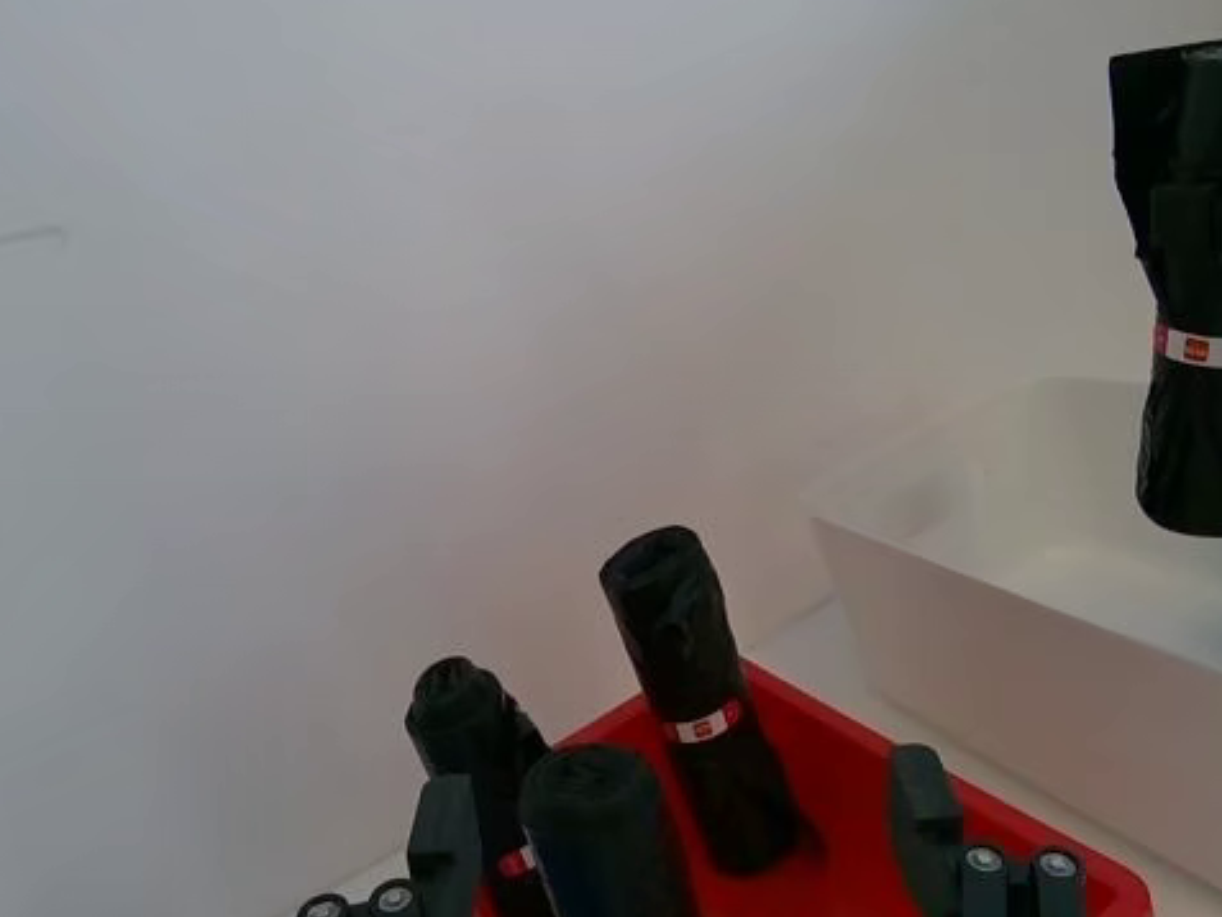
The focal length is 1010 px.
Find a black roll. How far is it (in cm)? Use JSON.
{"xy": [662, 585], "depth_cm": 39.5}
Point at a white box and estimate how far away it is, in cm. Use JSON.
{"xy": [1059, 631], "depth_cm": 38.2}
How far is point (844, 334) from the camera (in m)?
0.631
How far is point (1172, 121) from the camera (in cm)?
28.6
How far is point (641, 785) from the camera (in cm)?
28.0
